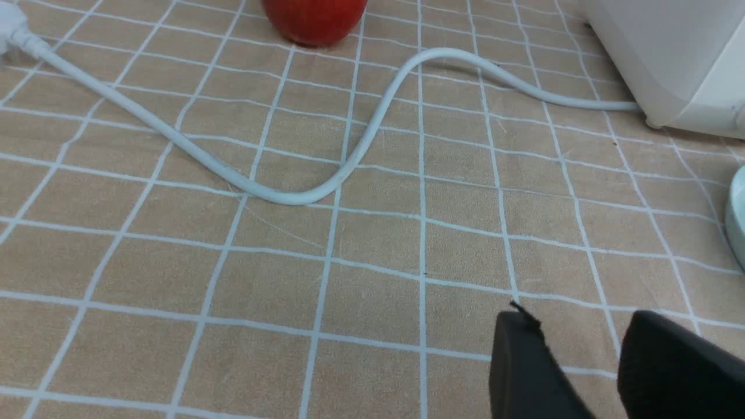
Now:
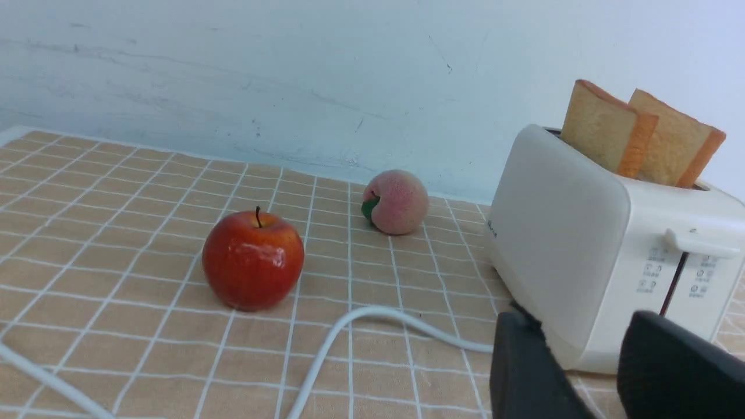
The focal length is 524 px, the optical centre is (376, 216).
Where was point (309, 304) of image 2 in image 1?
[374, 45]
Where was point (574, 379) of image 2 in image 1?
[666, 137]
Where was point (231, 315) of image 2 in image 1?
[291, 50]
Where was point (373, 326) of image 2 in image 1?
[446, 73]
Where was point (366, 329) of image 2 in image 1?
[437, 75]
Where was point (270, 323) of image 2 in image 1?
[334, 61]
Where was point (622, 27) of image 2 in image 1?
out of view
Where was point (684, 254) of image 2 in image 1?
out of view
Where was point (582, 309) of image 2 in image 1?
[699, 52]
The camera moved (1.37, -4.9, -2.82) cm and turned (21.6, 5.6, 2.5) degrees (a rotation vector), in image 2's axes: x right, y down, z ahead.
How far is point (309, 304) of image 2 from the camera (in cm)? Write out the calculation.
Same point in image 1: (374, 45)
Lens distortion: small
With the camera's turn undone = (374, 45) rotated by (-21.6, -5.6, -2.5) degrees = (320, 249)
Shift in y = 249 - 304 = -55 px
Pixels from centre = 249 - 216 = 33 px
Depth = (focal length * move down - pixels from centre * move ahead) / shift = (524 * (-4.9) - 33 * (-2.82)) / (-55) = (-2567.6 - (-93.06)) / (-55) = -2474.54 / (-55) = 45.0 cm
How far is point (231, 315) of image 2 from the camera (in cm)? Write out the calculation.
Same point in image 1: (291, 50)
Lens distortion: small
With the camera's turn undone = (291, 50) rotated by (-21.6, -5.6, -2.5) degrees = (239, 257)
Shift in y = 257 - 315 = -58 px
Pixels from centre = 257 - 216 = 41 px
Depth = (focal length * move down - pixels from centre * move ahead) / shift = (524 * (-4.9) - 41 * (-2.82)) / (-58) = (-2567.6 - (-115.62)) / (-58) = -2451.98 / (-58) = 42.3 cm
